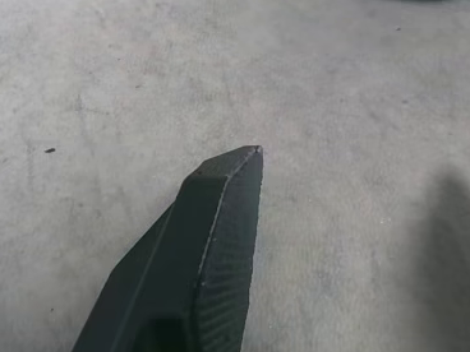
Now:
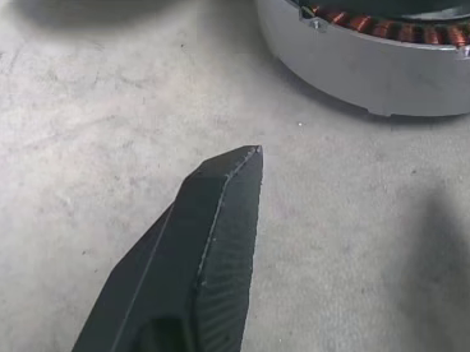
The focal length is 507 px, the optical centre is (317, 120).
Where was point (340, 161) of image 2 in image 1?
[336, 14]
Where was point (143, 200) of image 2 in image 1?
[165, 14]
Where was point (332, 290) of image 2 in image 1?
[314, 92]
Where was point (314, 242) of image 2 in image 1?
[304, 61]
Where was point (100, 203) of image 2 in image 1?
[127, 14]
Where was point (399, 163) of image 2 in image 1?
[385, 22]
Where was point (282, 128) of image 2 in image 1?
out of view
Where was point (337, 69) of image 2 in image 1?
out of view
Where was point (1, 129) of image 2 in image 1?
out of view
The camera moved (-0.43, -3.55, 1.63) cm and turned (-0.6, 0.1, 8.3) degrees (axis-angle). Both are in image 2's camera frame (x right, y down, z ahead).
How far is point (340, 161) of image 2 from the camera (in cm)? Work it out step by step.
Match in image 1: (336, 14)
Lens distortion: small
Corrected for the turn = (336, 14) rotated by (0.6, -0.1, -8.3) degrees = (319, 7)
Disparity in y = 7 - 161 = -154 px
Pixels from centre = 7 - 120 = -113 px
Depth = (focal length · move down - pixels from centre · move ahead) / disparity = (507 · (-3.55) - (-113) · 1.63) / (-154) = (-1799.85 - (-184.19)) / (-154) = -1615.66 / (-154) = 10.5 cm
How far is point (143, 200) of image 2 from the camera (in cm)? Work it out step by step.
Match in image 1: (165, 14)
Lens distortion: small
Corrected for the turn = (165, 14) rotated by (0.6, -0.1, -8.3) degrees = (150, 32)
Disparity in y = 32 - 200 = -168 px
Pixels from centre = 32 - 120 = -88 px
Depth = (focal length · move down - pixels from centre · move ahead) / disparity = (507 · (-3.55) - (-88) · 1.63) / (-168) = (-1799.85 - (-143.44)) / (-168) = -1656.41 / (-168) = 9.9 cm
